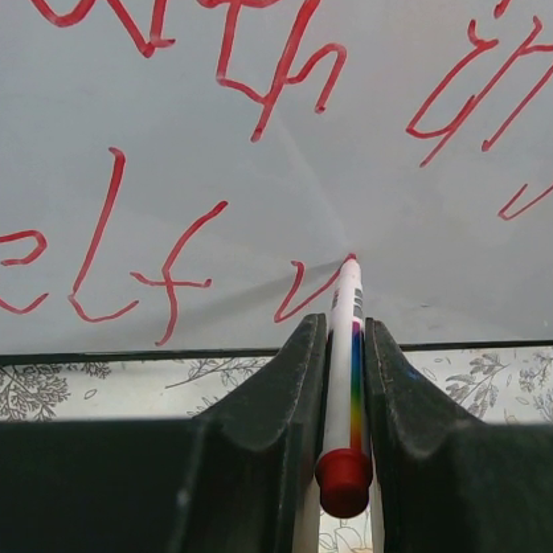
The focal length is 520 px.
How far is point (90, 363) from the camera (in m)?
0.22
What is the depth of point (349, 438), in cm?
9.3
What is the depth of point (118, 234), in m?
0.16
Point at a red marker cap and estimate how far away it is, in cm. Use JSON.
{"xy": [344, 468], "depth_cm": 8.8}
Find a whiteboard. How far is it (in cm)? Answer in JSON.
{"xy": [524, 127], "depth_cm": 17.6}
